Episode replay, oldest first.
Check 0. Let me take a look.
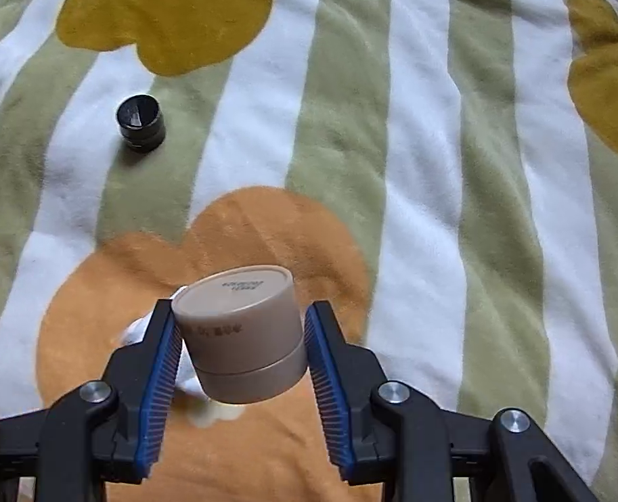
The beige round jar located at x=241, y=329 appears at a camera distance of 10 cm.
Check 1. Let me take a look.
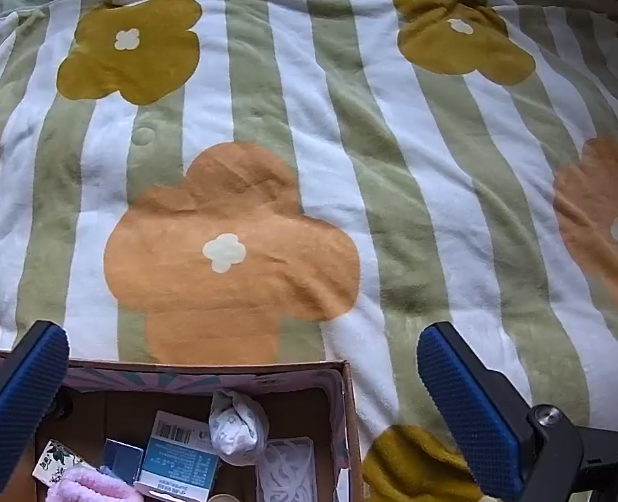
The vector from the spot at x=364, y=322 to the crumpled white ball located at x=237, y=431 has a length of 15 cm.
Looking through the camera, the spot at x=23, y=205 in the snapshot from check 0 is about 28 cm away.
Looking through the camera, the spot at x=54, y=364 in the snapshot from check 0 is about 24 cm away.
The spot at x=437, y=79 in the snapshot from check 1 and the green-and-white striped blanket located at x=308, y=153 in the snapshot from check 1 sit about 22 cm from each other.
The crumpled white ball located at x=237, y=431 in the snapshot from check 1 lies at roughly 29 cm from the camera.
